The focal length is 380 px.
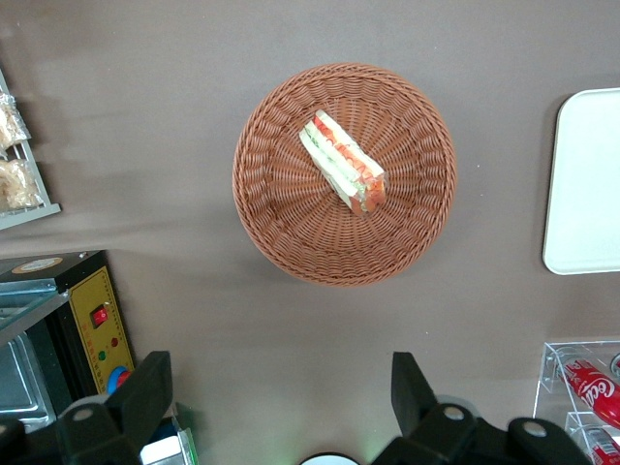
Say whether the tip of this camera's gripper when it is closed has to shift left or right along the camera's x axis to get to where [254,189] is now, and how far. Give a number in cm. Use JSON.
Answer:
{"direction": "left", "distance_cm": 6.9}

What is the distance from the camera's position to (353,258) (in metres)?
0.56

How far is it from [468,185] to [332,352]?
1.115 ft

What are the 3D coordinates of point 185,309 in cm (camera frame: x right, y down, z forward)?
(-20.7, 11.7, 61.0)

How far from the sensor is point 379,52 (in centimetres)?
50.0

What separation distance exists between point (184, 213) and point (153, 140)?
0.11m

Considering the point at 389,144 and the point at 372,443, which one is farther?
the point at 372,443

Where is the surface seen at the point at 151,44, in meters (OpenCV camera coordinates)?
(-0.217, -0.260, 0.502)

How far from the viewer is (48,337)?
0.47m

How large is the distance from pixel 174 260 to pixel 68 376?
0.675ft

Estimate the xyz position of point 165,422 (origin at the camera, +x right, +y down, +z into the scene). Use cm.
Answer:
(-23.8, 29.9, 60.2)

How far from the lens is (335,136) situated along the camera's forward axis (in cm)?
45.3

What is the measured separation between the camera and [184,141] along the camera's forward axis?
53.7 centimetres

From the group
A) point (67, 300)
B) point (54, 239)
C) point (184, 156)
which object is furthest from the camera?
point (54, 239)

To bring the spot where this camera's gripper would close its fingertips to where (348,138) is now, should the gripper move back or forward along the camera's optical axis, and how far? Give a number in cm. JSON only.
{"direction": "forward", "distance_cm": 28.6}

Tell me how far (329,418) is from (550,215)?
1.614 feet

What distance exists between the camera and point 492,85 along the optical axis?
20.03 inches

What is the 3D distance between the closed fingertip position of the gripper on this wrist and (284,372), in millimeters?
510

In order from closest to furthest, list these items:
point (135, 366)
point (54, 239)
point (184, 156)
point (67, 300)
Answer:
point (67, 300), point (184, 156), point (54, 239), point (135, 366)

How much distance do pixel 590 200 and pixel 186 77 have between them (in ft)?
1.98

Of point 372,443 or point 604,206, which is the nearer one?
point 604,206

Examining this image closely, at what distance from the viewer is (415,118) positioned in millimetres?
487

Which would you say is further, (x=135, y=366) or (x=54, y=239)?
(x=135, y=366)

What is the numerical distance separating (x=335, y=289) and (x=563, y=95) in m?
0.42

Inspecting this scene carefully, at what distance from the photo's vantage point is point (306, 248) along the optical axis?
1.845 ft

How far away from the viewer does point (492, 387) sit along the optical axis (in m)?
0.64

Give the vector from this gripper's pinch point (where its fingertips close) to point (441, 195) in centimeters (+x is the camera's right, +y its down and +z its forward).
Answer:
(18.3, -10.9, 33.6)
